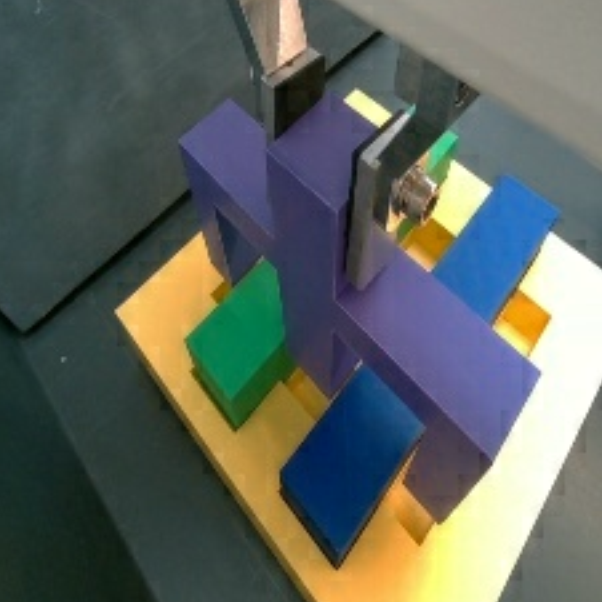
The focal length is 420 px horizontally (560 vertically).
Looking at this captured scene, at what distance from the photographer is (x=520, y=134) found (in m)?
0.40

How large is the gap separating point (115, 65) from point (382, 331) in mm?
294

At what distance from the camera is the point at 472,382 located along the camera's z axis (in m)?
0.13

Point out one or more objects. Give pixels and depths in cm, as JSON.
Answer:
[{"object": "purple stem", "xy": [368, 310], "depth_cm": 14.6}]

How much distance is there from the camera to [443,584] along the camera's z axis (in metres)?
0.19

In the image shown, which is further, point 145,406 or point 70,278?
point 70,278

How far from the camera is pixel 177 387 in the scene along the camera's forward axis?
23.4 cm

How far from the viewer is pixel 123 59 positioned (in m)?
0.33

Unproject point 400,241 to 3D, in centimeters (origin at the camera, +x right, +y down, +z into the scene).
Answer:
(7.0, -3.1, 29.1)

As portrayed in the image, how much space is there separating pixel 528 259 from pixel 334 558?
0.529 ft

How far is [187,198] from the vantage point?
1.215 feet

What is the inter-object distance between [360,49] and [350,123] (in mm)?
371

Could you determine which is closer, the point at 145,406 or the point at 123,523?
the point at 123,523

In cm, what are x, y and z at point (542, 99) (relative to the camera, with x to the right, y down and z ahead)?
(3.5, -2.2, 6.1)

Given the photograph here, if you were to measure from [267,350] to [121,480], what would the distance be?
13.1 cm

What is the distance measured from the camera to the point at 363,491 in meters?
0.18

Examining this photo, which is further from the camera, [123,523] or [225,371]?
[123,523]

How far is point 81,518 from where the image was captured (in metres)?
0.23
